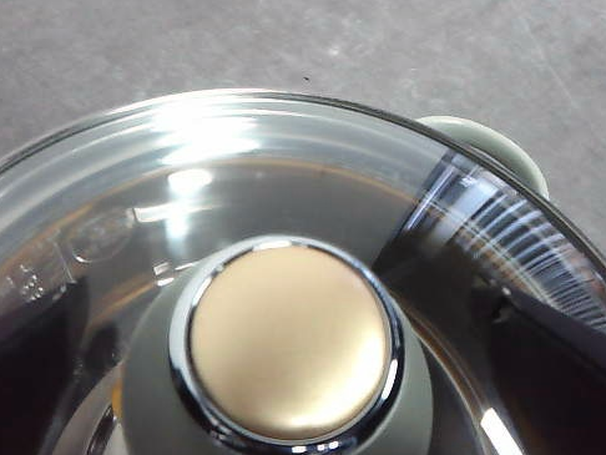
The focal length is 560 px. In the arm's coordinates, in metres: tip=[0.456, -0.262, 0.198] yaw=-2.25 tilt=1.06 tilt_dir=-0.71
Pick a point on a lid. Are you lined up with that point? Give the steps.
Lid: at (10, 297)
Where the gripper would land if lowered vertically: (280, 293)
Offset right in the image ≈ -0.085 m
Offset up in the image ≈ 0.026 m
Image right, in the arm's axes = (cos(yaw), sin(yaw)) = (cos(-2.25), sin(-2.25)) = (-0.628, -0.778)
Image up, in the arm's axes = (-sin(yaw), cos(yaw)) = (0.778, -0.628)
Move = offset right * image right + offset up * image up = -0.085 * (-0.628, -0.778) + 0.026 * (0.778, -0.628) = (0.074, 0.050) m
Target = tip + move = (0.456, -0.262) + (0.074, 0.050) = (0.530, -0.212) m
Length of the move = sqrt(0.074^2 + 0.050^2) = 0.089 m
Lined up (within 0.02 m)? 0.089 >= 0.02, so no
